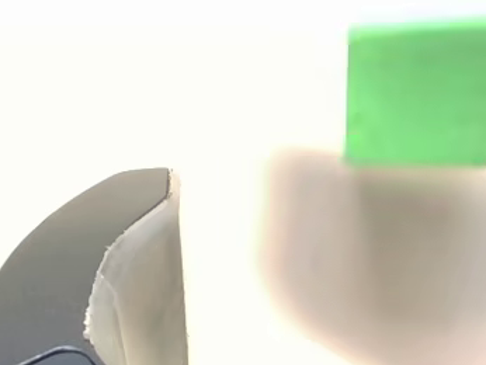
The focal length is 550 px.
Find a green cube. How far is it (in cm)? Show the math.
Position in the image: (427, 91)
Endpoints: (428, 164), (430, 21)
Span in pixels = √((430 - 428)² + (164 - 21)²) = 143 px
True span ≈ 3.9 cm
Depth = focal length · true span / span in pixels = 550 · 3.9 / 143 = 15.0 cm
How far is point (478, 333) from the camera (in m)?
0.218
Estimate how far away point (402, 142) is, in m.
0.155
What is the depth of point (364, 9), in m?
0.179
